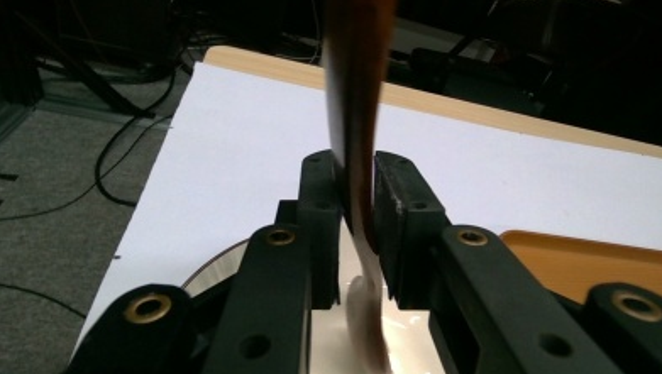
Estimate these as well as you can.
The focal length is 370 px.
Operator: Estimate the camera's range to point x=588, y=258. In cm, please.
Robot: 31.1 cm
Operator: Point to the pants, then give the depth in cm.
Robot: Pants not found
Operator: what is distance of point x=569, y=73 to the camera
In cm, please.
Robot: 112.7 cm
